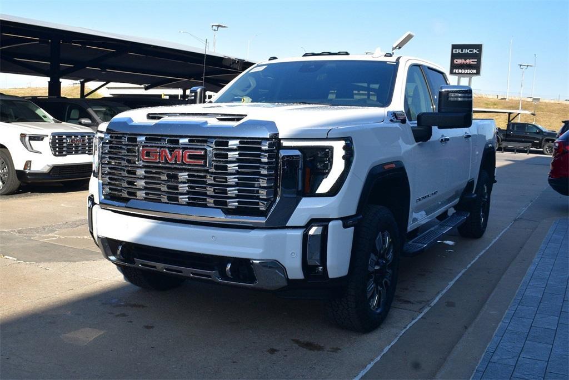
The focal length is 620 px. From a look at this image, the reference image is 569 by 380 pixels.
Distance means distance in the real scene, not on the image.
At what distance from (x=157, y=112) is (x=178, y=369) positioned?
1725 millimetres

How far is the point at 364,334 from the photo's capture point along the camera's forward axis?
438 centimetres

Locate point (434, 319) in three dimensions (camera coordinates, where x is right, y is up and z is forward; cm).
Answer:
(116, -100, 481)

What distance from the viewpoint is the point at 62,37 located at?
16.8 metres

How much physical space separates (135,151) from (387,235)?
1861 mm

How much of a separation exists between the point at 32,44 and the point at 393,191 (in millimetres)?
16519

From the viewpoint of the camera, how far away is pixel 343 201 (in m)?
3.80

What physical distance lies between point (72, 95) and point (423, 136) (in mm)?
76171

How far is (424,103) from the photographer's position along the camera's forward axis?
19.5 feet

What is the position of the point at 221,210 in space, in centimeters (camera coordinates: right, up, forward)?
(-39, -13, 387)

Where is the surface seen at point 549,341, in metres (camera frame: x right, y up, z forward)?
(1.80, -1.04, 4.23)

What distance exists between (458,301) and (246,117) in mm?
2640

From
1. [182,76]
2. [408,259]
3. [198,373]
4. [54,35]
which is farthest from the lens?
[182,76]

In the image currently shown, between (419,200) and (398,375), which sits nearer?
(398,375)

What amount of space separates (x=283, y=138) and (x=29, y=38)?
51.5 ft

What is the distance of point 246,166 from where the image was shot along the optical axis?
380 cm

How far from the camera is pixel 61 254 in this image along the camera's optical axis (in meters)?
6.41

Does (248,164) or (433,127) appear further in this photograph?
(433,127)

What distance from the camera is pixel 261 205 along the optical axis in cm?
378

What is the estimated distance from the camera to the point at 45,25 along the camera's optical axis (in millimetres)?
14305

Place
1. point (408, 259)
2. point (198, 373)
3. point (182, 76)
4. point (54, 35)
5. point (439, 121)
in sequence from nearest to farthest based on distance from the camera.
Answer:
point (198, 373), point (439, 121), point (408, 259), point (54, 35), point (182, 76)

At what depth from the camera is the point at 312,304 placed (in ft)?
16.5

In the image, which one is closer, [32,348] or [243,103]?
[32,348]
